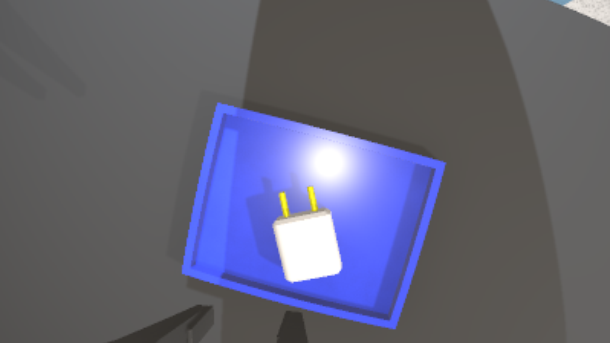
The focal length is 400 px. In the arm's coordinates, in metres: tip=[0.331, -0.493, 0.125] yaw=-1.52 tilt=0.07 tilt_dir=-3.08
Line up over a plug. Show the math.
Plug: pixel (306, 241)
Where the gripper would land: (284, 246)
Offset right in the image ~ 0.014 m
Offset up in the image ~ 0.004 m
Image right, in the arm's axes = (cos(yaw), sin(yaw)) = (cos(-1.52), sin(-1.52)) = (0.051, -0.999)
Image up, in the arm's axes = (-sin(yaw), cos(yaw)) = (0.999, 0.051)
Move = offset right * image right + offset up * image up = 0.014 * (0.051, -0.999) + 0.004 * (0.999, 0.051) = (0.005, -0.014) m
Target = tip + move = (0.331, -0.493) + (0.005, -0.014) = (0.336, -0.507) m
Distance to move = sqrt(0.005**2 + (-0.014)**2) = 0.015 m
Already lined up (within 0.02 m)? 0.015 < 0.02, so yes
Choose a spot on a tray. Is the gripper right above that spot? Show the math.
Tray: pixel (343, 181)
Where the gripper would land: (284, 246)
Offset right in the image ~ 0.037 m
Offset up in the image ~ 0.040 m
Image right, in the arm's axes = (cos(yaw), sin(yaw)) = (cos(-1.52), sin(-1.52)) = (0.051, -0.999)
Image up, in the arm's axes = (-sin(yaw), cos(yaw)) = (0.999, 0.051)
Move = offset right * image right + offset up * image up = 0.037 * (0.051, -0.999) + 0.040 * (0.999, 0.051) = (0.042, -0.035) m
Target = tip + move = (0.331, -0.493) + (0.042, -0.035) = (0.373, -0.528) m
Distance to move = sqrt(0.042**2 + (-0.035)**2) = 0.055 m
Lined up (within 0.02 m)? 0.055 >= 0.02, so no
